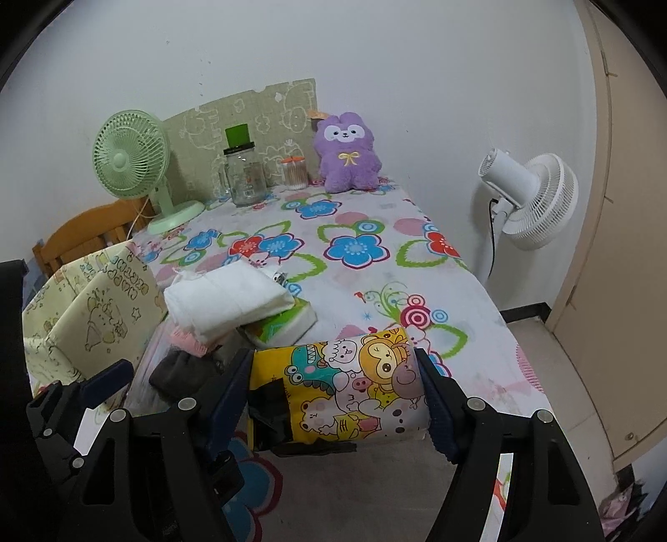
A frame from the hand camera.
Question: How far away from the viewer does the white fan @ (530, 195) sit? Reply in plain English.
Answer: Roughly 468mm.

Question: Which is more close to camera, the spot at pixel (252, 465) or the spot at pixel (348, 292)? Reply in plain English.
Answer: Should be the spot at pixel (252, 465).

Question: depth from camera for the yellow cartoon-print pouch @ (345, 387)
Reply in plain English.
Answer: It's roughly 99mm from the lens.

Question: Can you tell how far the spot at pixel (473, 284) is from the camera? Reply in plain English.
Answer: It's about 242mm away.

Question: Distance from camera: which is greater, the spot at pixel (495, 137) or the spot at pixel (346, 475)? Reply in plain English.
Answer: The spot at pixel (495, 137) lies farther out.

